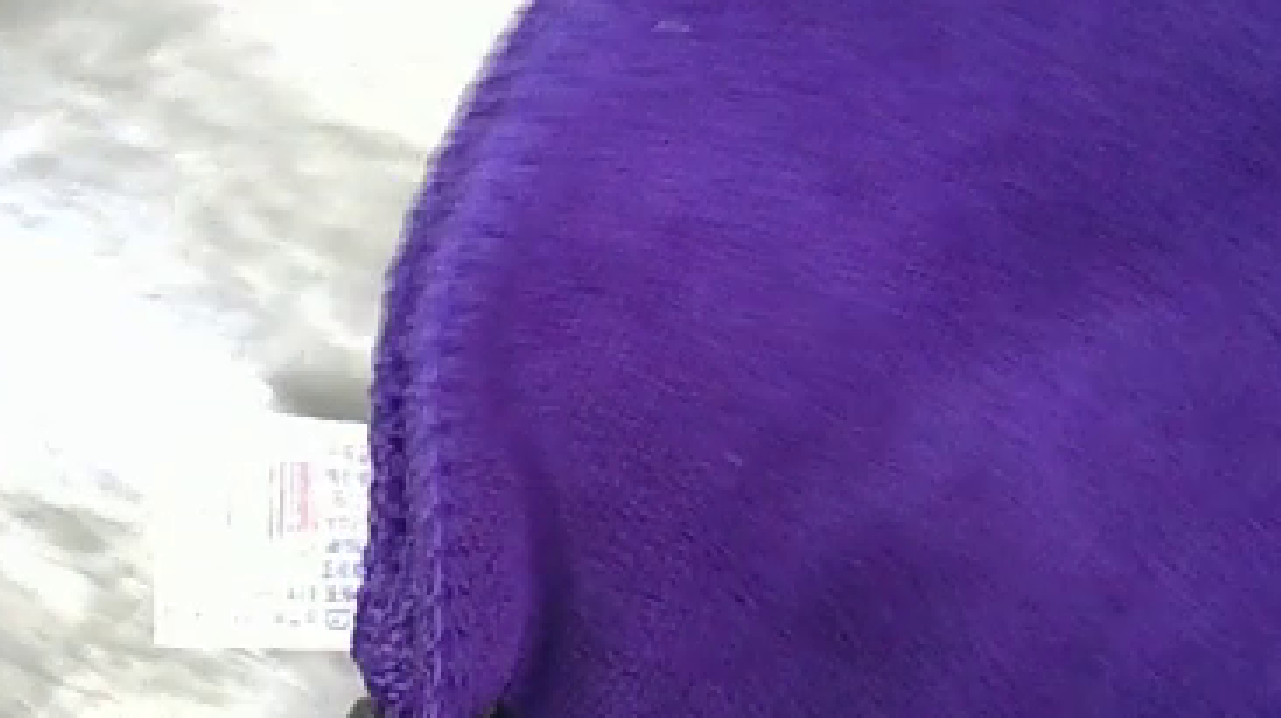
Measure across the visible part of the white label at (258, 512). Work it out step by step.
Real size ≈ 2.8 cm
Edge pixels: (255, 651), (261, 413)
Size in pixels = √((261 - 255)² + (651 - 413)²) = 238 px
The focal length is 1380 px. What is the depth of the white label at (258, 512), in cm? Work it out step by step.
Depth = focal length × real size / size in pixels = 1380 × 2.8 / 238 = 16.2 cm
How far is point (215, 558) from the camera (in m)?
0.16
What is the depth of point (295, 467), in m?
0.16
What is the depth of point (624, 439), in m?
0.14
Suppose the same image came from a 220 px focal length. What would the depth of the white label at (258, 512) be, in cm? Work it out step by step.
Depth = focal length × real size / size in pixels = 220 × 2.8 / 238 = 2.6 cm
